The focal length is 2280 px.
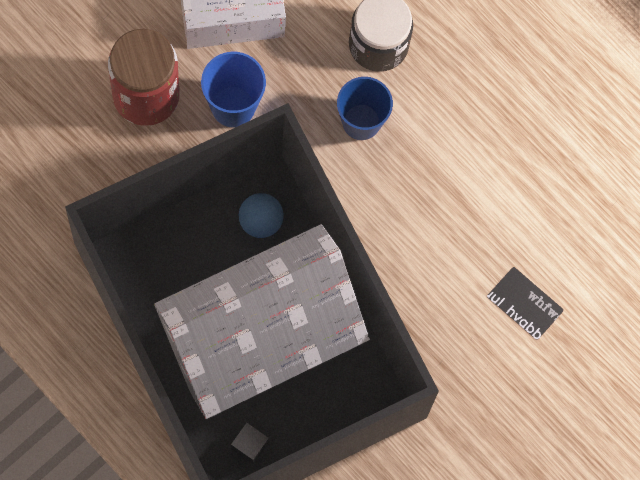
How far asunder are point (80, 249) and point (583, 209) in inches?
25.55

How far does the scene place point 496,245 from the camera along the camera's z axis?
9.594ft

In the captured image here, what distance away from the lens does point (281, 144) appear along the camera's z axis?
290.1 cm

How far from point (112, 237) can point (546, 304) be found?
56.0 centimetres

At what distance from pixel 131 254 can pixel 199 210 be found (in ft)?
0.341

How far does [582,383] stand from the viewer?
288.1 cm

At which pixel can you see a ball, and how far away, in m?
(261, 215), 2.862 m

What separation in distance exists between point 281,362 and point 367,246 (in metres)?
0.273

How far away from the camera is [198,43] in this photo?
2.964 meters

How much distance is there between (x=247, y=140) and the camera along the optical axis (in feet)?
9.229

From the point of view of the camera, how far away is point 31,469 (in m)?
3.568

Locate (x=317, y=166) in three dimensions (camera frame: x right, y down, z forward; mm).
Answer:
(-3, -89, 2765)

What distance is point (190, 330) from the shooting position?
8.615ft

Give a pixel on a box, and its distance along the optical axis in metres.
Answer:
[263,321], 2.661 metres

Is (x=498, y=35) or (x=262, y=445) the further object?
(x=498, y=35)

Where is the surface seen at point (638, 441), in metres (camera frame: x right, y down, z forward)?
(0.400, 0.253, 2.864)

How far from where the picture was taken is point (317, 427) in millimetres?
2849
